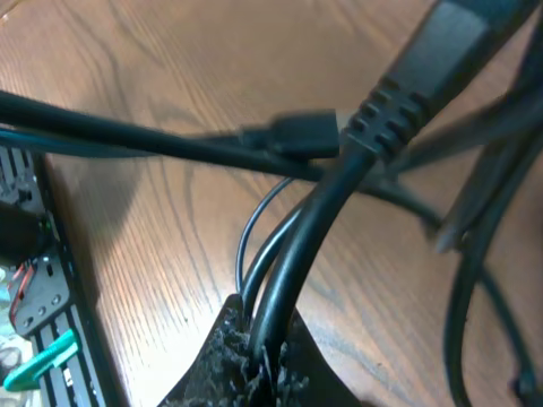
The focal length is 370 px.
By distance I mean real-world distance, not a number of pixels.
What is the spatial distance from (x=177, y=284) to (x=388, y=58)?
0.297m

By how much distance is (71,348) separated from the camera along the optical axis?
1.068 ft

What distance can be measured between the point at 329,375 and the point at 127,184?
392 mm

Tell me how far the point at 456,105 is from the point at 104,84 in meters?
0.435

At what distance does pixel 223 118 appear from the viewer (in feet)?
1.310

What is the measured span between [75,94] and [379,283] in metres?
0.482

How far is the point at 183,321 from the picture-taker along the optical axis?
0.326 m

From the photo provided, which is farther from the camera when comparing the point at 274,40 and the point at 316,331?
the point at 274,40

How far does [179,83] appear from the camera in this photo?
44.4 cm

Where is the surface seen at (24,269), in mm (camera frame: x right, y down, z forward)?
(-260, 70, 369)

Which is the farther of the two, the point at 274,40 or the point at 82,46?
the point at 82,46

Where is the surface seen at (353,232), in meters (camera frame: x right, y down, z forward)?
(0.067, 0.024, 0.306)

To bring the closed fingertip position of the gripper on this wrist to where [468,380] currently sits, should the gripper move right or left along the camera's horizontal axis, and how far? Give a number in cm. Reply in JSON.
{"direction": "right", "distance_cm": 13.4}

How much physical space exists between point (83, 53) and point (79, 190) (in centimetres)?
24.8

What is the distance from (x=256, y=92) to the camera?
39.7 cm

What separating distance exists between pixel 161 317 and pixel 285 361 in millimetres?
296

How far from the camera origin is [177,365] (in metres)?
0.313

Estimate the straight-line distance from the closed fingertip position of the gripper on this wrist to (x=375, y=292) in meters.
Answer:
0.209

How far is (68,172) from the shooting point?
45.1cm

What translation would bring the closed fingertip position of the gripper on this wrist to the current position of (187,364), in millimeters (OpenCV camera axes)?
(-67, 104, 216)

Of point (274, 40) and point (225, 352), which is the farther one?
point (274, 40)

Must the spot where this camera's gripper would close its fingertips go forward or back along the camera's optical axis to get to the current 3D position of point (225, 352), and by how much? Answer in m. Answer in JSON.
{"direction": "back", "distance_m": 0.026}

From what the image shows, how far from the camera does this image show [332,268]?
301mm

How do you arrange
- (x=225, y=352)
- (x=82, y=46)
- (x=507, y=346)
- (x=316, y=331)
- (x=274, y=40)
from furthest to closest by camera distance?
(x=82, y=46), (x=274, y=40), (x=316, y=331), (x=507, y=346), (x=225, y=352)

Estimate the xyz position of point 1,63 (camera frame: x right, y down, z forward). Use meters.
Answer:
(-0.483, -0.250, 0.622)

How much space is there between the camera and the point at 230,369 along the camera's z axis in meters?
0.065

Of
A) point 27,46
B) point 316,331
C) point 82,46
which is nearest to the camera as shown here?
point 316,331
